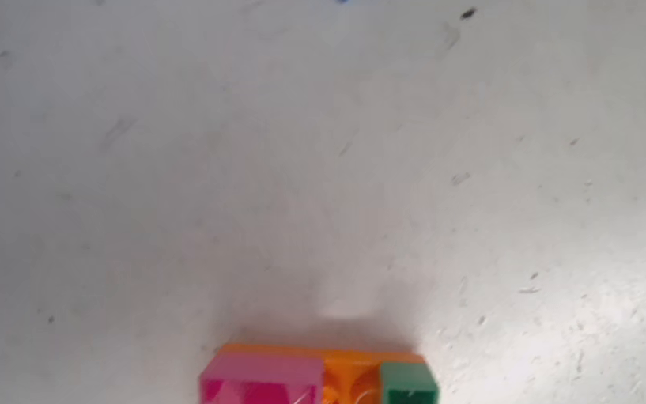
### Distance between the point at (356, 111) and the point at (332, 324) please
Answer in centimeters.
Best guess: 6 centimeters.

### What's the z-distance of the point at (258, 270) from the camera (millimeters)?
Roughly 167 millimeters from the viewpoint.

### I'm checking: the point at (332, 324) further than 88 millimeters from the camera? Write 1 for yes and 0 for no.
1

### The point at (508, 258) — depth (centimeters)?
Looks like 17 centimeters.

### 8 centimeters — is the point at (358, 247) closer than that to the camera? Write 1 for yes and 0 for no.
0

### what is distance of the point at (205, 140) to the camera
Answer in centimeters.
Looks like 17 centimeters.

